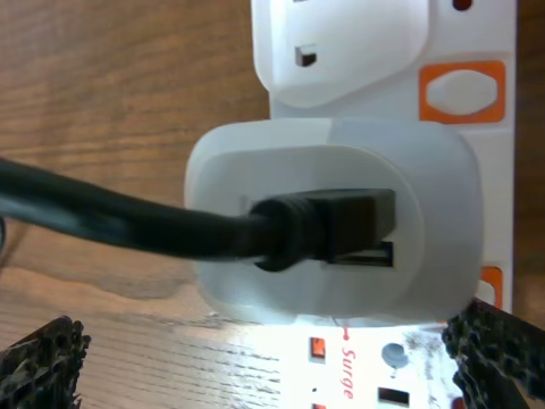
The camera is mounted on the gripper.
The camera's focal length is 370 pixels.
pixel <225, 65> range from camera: 145 millimeters
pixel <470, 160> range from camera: 74 millimeters
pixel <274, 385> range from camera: 152 millimeters
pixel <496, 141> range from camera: 99 millimeters
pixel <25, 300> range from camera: 201 millimeters
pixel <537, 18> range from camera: 110 millimeters
